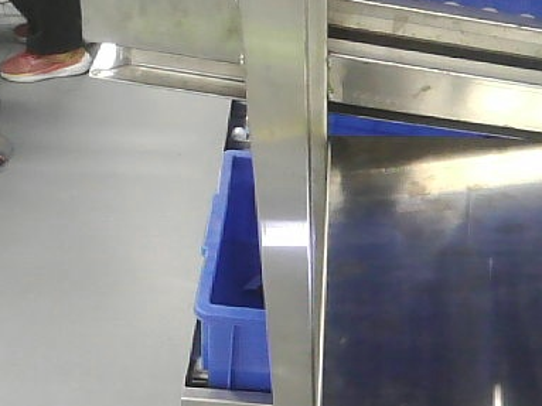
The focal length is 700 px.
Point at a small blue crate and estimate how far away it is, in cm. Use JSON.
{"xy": [241, 351], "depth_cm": 85.8}
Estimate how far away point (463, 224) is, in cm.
50.5
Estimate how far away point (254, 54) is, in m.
0.521
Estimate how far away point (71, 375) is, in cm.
134.8
